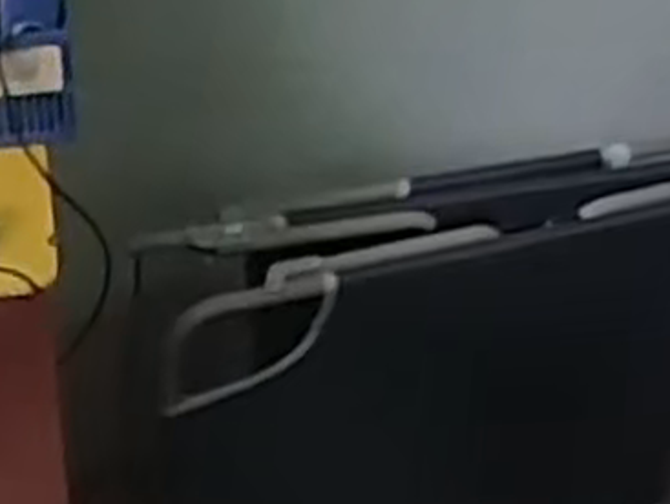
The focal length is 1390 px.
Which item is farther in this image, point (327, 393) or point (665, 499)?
point (665, 499)

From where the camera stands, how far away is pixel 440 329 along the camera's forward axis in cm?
162.4

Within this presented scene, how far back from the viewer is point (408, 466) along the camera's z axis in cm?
173.7

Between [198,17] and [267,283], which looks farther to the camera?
[198,17]

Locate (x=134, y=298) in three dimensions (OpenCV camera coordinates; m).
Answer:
(-0.204, 0.047, 1.419)

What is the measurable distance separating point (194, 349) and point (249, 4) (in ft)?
1.285

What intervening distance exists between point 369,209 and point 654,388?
1.909 feet

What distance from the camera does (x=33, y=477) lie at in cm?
89.6

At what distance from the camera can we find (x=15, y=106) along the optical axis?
103.2 cm

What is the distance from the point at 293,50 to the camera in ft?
4.990

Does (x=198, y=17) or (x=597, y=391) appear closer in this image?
(x=198, y=17)

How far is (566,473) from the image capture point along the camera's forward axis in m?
1.798

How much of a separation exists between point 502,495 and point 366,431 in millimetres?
223

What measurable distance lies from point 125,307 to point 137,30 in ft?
0.947

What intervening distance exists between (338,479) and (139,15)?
0.628m

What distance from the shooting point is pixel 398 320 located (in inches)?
62.80

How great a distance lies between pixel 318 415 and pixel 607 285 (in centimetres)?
37.7

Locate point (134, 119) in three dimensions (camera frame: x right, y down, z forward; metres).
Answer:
(-0.203, -0.134, 1.403)

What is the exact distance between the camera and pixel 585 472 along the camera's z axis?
5.936 ft

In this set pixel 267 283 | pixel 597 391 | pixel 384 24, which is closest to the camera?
pixel 267 283

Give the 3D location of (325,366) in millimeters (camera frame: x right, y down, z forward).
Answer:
(-10, 131, 1605)

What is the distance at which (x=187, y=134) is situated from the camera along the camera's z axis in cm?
148.4

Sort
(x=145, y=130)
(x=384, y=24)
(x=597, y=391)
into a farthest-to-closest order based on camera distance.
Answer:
1. (x=597, y=391)
2. (x=384, y=24)
3. (x=145, y=130)
